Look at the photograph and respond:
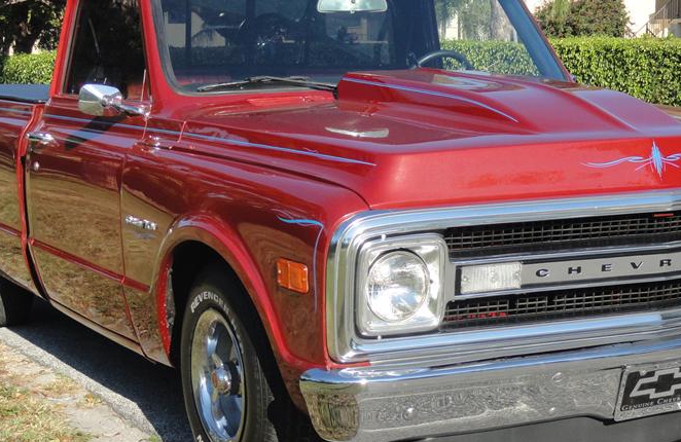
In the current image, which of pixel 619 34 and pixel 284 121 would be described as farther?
pixel 619 34

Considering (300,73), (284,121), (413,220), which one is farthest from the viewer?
(300,73)

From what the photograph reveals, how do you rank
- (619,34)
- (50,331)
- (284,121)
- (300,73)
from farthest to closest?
(619,34), (50,331), (300,73), (284,121)

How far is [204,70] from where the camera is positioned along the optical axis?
16.1ft

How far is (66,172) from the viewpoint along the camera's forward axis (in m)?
5.27

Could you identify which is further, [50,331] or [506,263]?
[50,331]

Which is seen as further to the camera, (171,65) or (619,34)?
(619,34)

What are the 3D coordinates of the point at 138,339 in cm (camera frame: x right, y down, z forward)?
(-82, 48, 485)

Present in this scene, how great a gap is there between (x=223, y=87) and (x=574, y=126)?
158cm

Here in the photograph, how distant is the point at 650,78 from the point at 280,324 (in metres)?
15.9

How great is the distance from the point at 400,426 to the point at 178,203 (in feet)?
4.26

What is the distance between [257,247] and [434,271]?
24.3 inches

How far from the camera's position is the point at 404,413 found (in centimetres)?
342

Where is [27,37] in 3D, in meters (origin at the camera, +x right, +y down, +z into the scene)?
(-10.11, -5.94, 38.58)

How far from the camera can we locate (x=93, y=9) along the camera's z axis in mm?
5537

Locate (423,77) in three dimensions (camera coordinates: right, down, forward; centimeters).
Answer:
(33, -57, 472)

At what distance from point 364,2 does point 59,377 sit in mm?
2378

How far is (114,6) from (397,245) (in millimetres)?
2472

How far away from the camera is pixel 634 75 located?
61.3ft

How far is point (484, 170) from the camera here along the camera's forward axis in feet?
11.6

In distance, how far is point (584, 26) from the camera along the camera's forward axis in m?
39.8

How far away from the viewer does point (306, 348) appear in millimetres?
3520

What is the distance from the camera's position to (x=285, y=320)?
11.9 ft
